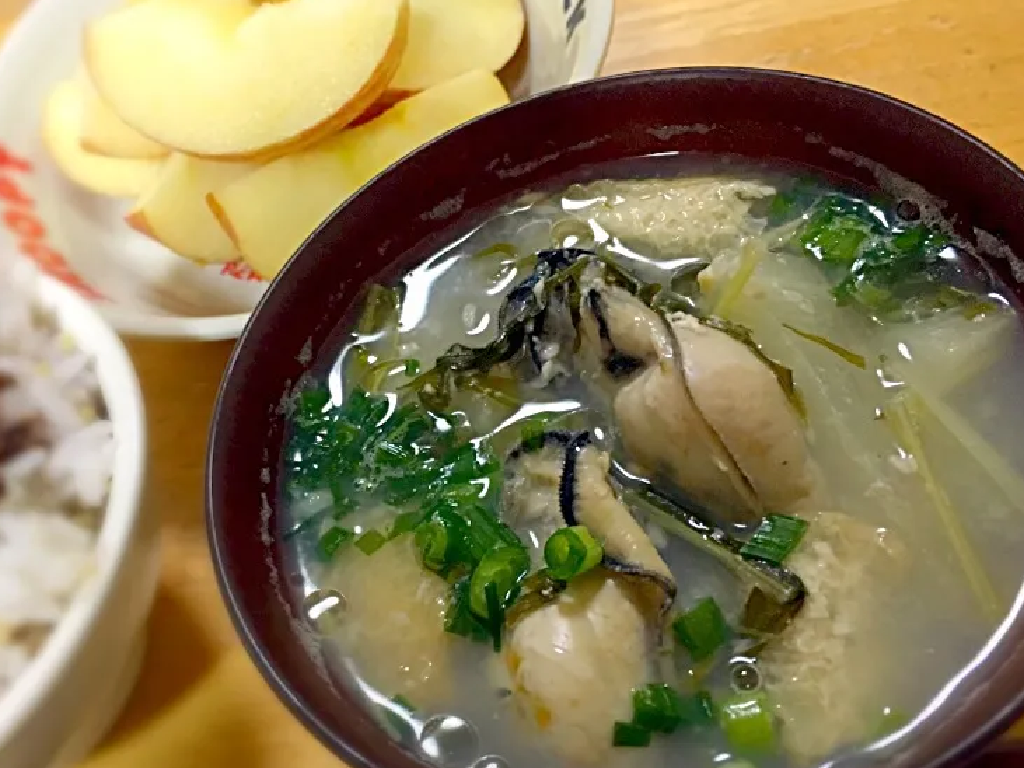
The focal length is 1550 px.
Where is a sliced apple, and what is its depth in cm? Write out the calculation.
Pixel: (250, 65)
Edges: (95, 84), (404, 45)
Span in the image = √((404 - 95)² + (84 - 45)²) = 311 px
Physical span ≈ 5.5 cm
Distance from the camera = focal length × physical span / span in the image = 1550 × 5.5 / 311 = 27.4 cm
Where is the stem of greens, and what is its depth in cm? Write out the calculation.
Pixel: (942, 506)
Edges: (894, 400), (998, 618)
Span in the image = √((998 - 894)² + (618 - 400)²) = 242 px
Physical span ≈ 3.5 cm
Distance from the camera = focal length × physical span / span in the image = 1550 × 3.5 / 242 = 22.4 cm
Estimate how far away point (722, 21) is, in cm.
30.2
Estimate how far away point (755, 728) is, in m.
0.21
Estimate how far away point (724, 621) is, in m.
0.22
